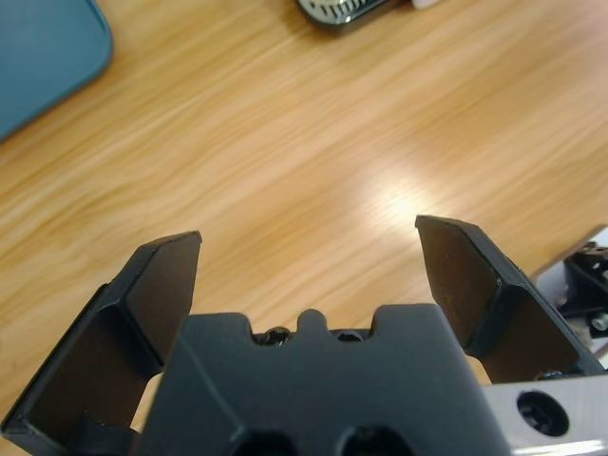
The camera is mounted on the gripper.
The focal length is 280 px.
In this image, the depth of the surface at <201, 91> is roughly 23.9 centimeters.
The distance between the lens and the surface at <208, 310> is 25.8 centimeters.
The camera sees the surface at <122, 89> at a depth of 23.3 centimeters.
As the crow flies, the surface at <570, 23> to the surface at <225, 309> is 43.7 centimeters.
